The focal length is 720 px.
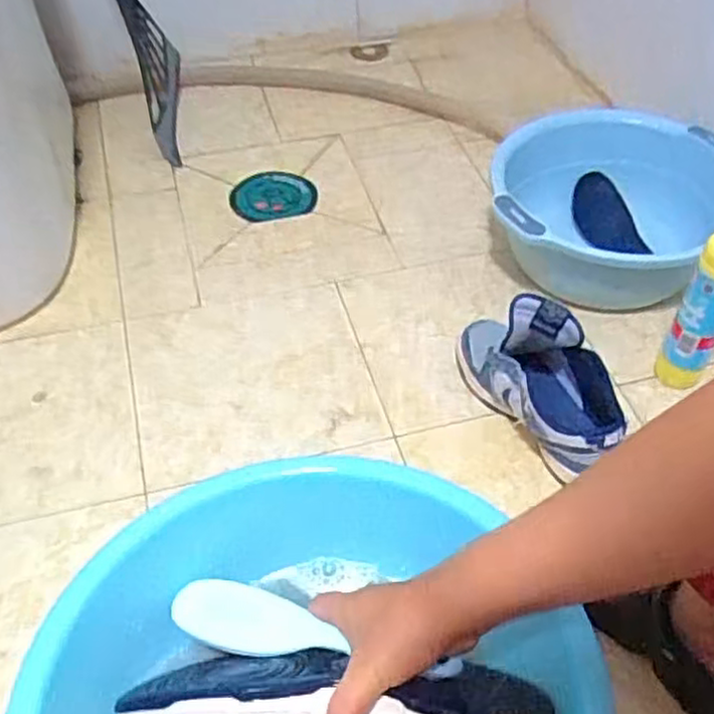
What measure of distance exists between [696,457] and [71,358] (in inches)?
34.01

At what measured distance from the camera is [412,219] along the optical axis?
3.954 feet

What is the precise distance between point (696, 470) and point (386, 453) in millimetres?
592

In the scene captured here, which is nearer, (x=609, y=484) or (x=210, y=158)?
(x=609, y=484)

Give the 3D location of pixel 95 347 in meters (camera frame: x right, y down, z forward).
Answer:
(-0.351, -0.007, 1.008)

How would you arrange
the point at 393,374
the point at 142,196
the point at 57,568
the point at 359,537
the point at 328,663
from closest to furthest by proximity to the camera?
the point at 328,663
the point at 359,537
the point at 57,568
the point at 393,374
the point at 142,196

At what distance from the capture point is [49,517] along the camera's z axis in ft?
2.694

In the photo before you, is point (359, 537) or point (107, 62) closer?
point (359, 537)

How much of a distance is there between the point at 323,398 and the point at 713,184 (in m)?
0.694

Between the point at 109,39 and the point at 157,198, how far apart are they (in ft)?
0.923

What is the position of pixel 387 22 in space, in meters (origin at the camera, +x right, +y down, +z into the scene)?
(0.068, -0.667, 1.598)

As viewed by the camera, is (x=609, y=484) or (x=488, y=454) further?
(x=488, y=454)

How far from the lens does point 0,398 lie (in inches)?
37.26

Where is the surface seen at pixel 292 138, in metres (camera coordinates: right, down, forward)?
(-0.112, -0.379, 1.376)

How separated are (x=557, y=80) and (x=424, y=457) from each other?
1.048 metres

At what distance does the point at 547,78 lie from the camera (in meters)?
1.589

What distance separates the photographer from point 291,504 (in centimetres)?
52.3

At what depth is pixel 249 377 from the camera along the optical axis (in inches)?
38.72

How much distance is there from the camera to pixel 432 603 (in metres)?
0.392

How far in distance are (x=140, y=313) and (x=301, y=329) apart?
0.227m

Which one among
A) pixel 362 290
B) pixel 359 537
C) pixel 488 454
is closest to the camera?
pixel 359 537

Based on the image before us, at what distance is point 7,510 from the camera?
0.831 m

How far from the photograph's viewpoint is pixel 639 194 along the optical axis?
3.811 ft
